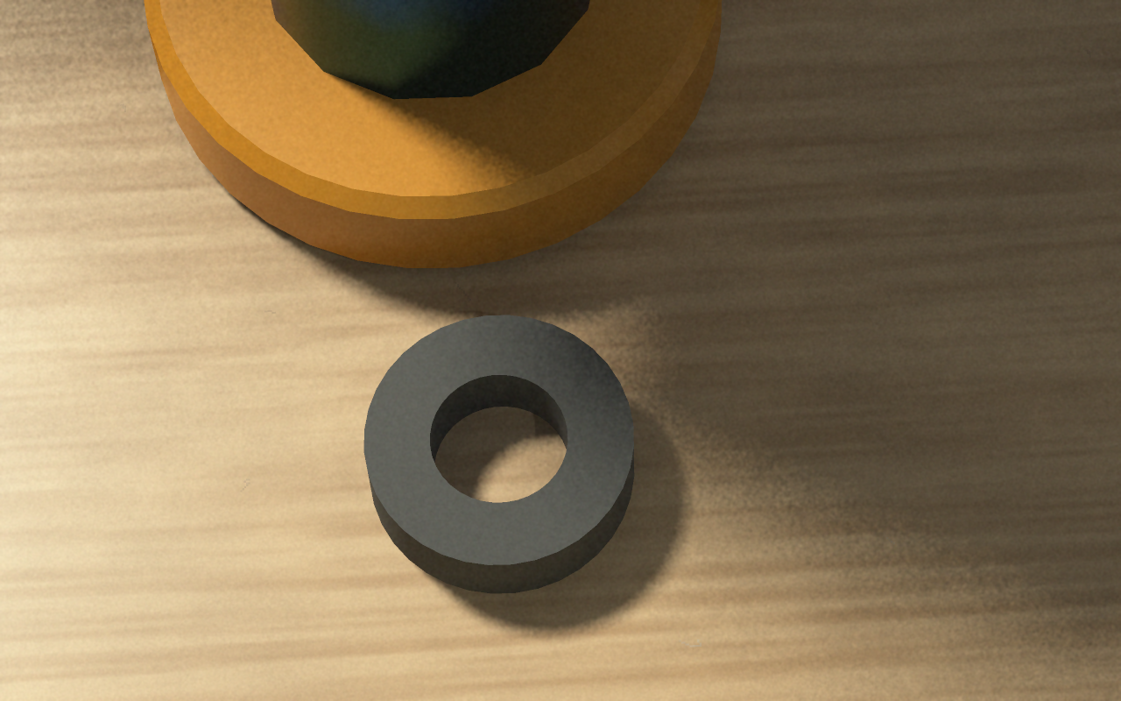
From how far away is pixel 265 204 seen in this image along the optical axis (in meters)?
0.873

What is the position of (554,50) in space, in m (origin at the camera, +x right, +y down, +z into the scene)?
(-0.001, -0.071, 0.865)

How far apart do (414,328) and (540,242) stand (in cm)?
3.7

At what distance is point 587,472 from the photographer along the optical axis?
83.8 cm

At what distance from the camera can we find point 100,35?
2.983 feet

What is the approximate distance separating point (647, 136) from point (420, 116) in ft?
0.177

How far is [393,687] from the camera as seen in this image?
0.838m

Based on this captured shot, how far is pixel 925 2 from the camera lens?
0.908 m

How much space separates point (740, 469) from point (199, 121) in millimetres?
152

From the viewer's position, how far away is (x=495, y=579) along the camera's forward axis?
838 mm

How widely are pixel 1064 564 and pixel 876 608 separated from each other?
0.149 ft

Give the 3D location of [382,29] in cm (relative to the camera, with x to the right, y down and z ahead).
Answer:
(-4.1, -7.3, 83.0)

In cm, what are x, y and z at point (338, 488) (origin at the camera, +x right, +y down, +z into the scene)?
(-5.2, 3.3, 85.9)

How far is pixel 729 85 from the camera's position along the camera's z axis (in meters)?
0.899

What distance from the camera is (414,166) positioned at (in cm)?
85.3

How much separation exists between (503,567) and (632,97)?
117 millimetres

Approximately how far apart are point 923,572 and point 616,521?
0.072m

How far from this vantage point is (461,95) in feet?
2.820
